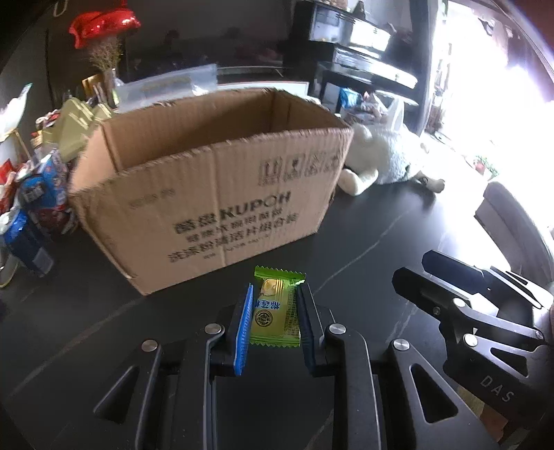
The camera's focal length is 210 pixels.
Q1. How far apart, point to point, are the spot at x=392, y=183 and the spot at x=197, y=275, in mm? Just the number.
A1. 410

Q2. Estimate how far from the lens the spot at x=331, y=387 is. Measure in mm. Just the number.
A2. 161

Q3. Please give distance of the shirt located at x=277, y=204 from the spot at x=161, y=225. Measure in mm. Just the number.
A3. Shirt not found.

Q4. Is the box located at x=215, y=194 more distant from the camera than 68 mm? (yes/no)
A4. Yes.

